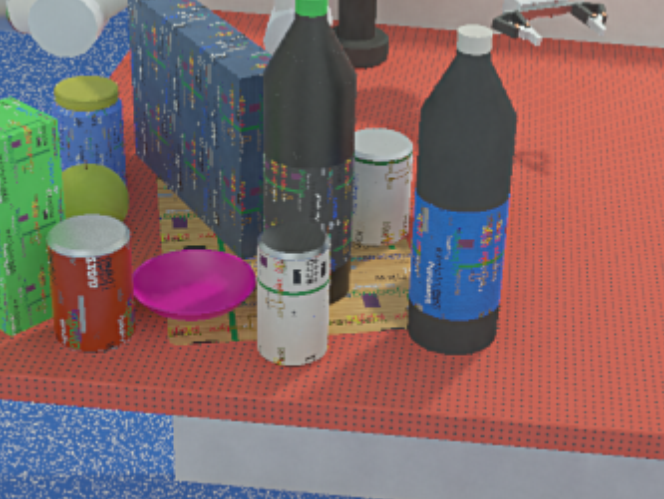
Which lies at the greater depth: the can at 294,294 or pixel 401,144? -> Pixel 401,144.
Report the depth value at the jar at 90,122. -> 1.47 m.
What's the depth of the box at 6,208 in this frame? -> 1.23 m.
